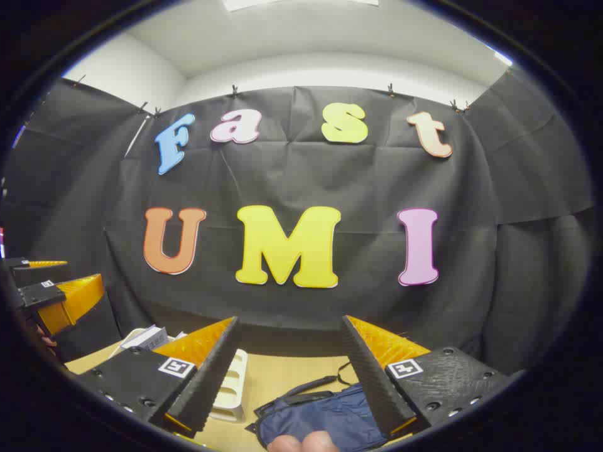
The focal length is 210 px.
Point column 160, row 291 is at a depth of 64.0 centimetres.
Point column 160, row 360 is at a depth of 5.6 centimetres.
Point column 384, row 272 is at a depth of 62.4 centimetres.
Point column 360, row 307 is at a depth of 61.4 centimetres.
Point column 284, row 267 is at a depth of 65.9 centimetres.
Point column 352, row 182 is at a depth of 70.2 centimetres.
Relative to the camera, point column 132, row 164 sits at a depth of 71.9 centimetres.
